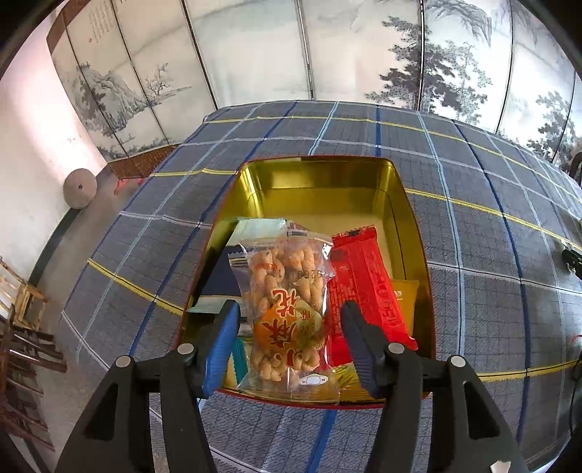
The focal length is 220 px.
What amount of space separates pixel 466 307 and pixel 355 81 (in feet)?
3.188

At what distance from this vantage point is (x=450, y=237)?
0.205 meters

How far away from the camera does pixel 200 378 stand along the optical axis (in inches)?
2.48

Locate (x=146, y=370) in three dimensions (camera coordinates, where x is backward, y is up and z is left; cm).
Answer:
(-6.2, -4.6, 5.4)

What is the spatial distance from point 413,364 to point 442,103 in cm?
108.7

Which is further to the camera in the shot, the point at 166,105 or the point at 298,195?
the point at 166,105

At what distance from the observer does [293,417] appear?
0.443 feet

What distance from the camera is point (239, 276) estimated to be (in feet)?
0.451

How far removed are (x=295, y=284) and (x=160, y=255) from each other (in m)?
0.207

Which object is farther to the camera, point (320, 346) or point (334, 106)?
point (334, 106)

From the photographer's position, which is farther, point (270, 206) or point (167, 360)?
point (270, 206)

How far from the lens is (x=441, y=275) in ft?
0.601

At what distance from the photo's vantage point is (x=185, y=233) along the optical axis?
0.265m

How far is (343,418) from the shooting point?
12.9cm

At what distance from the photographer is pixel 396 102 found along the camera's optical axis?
0.742 meters

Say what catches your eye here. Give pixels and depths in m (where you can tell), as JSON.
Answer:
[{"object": "gold tin", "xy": [320, 174], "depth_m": 0.255}, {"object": "red packet", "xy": [367, 287], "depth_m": 0.136}, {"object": "yellow packet", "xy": [404, 302]}]

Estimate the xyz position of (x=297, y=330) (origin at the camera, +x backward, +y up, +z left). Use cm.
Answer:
(-11.7, -4.6, -0.4)

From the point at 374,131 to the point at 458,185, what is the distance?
184 millimetres
